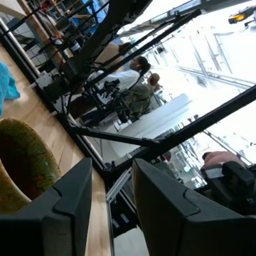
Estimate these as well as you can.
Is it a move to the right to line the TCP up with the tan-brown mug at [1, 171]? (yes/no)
No
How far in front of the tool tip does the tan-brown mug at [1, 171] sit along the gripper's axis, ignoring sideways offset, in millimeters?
That'd be 55 millimeters.
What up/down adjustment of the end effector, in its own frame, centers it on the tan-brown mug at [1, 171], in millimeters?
Go 33 millimeters down.
